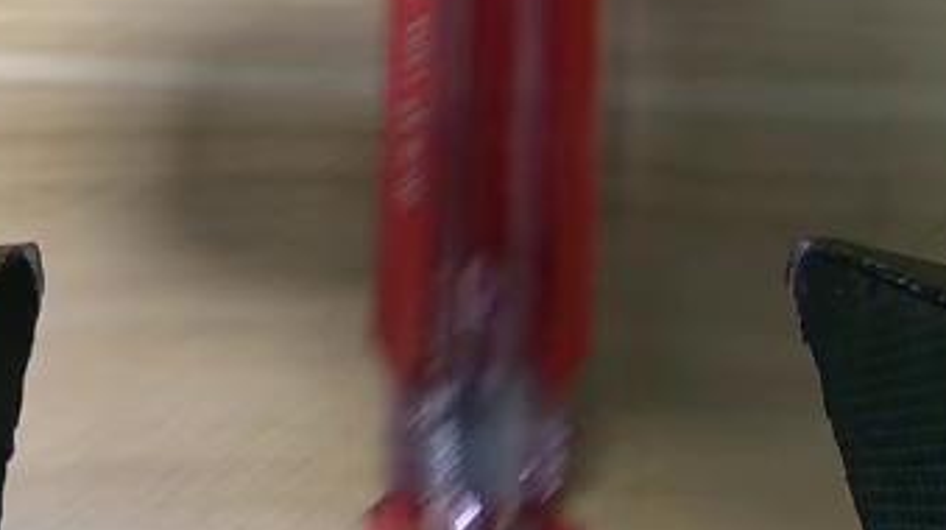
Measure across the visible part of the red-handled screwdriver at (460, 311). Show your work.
Real span ≈ 2.4 cm
Endpoints: (377, 309), (589, 316)
Span in the image = √((589 - 377)² + (316 - 309)²) = 212 px
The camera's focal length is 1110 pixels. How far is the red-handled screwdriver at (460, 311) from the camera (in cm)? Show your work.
Distance = focal length · real span / span in the image = 1110 · 2.4 / 212 = 12.6 cm
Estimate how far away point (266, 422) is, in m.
0.128
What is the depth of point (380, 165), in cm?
13.2
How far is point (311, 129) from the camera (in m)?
0.133
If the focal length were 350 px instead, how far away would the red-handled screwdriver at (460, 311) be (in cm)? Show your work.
Distance = focal length · real span / span in the image = 350 · 2.4 / 212 = 4.0 cm
